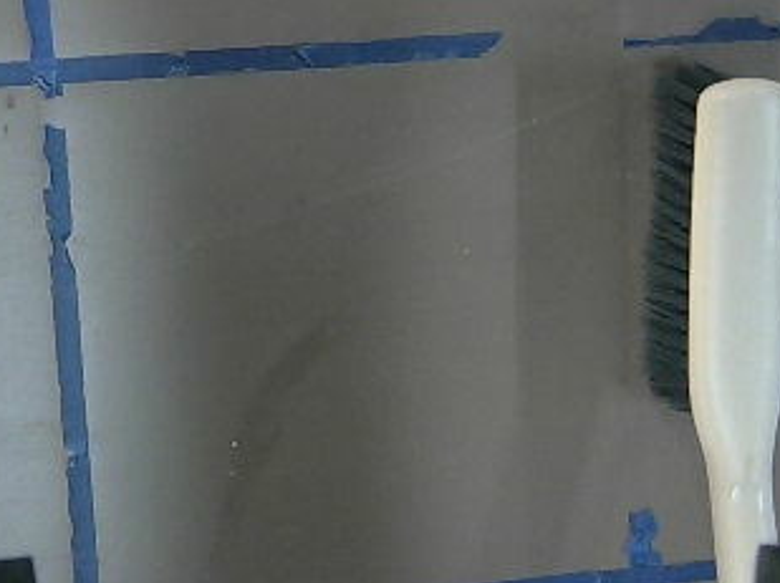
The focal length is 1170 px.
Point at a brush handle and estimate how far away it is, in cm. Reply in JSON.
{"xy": [748, 114], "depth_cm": 44.6}
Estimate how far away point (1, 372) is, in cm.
47.8
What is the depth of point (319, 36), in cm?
47.5
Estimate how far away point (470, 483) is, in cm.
50.5
